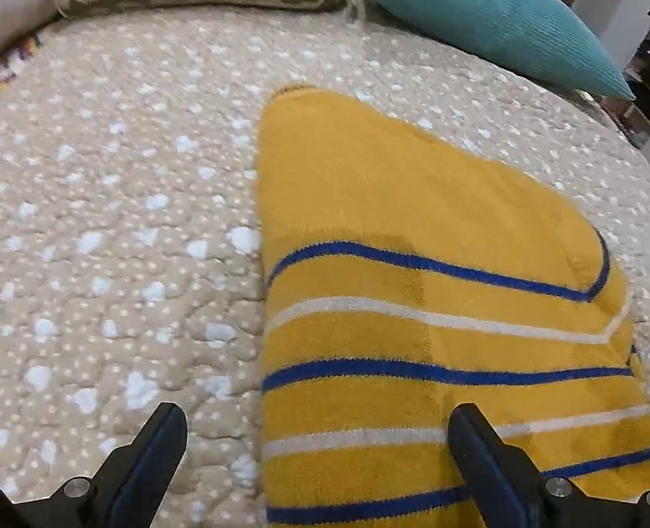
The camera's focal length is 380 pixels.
Estimate how far from the lens pixel <472, 457> is. [centimeters] Leave out the unit.
8.8
Pixel <506, 248>: how much farther than pixel <318, 249>? [centimeters] Leave out the unit.
2.8
Find a yellow striped sweater and give the pixel.
<420, 322>
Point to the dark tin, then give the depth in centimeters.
not found
Work out how far the bed at <104, 235> is from the camera's viewpoint. [centimeters] Leave out the unit.
19.5
